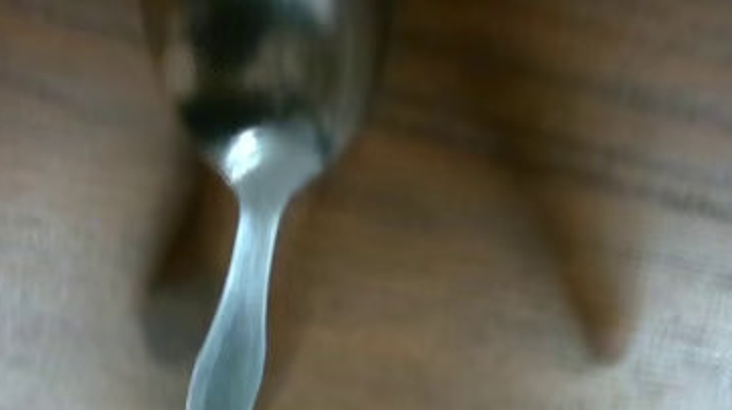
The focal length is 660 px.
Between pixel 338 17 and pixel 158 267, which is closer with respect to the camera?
pixel 338 17

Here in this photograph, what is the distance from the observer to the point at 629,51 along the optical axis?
8.2 centimetres

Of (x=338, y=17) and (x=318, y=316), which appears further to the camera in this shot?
(x=318, y=316)

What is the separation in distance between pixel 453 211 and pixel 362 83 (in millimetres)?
22

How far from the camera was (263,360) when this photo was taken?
0.10 m

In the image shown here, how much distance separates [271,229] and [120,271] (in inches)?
1.03

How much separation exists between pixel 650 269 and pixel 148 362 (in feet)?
0.27

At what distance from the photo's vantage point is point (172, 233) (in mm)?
96

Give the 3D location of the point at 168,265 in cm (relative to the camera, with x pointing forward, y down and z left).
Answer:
(9.9, 0.9, 3.0)

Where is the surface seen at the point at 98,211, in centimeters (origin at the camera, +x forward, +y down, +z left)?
(9.5, 0.1, 3.9)

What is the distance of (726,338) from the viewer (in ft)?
0.33

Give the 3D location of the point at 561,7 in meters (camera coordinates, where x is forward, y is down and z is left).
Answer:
(0.080, -0.023, -0.023)

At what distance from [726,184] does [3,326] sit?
11.2cm

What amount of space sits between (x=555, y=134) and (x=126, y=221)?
61 millimetres

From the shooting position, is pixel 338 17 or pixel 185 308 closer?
pixel 338 17

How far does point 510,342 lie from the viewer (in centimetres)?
10.3

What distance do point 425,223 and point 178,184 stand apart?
3.5cm

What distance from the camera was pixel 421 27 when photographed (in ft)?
0.27

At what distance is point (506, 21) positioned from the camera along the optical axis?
81 millimetres

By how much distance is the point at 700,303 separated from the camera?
3.86 inches

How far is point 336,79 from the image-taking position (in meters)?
0.08
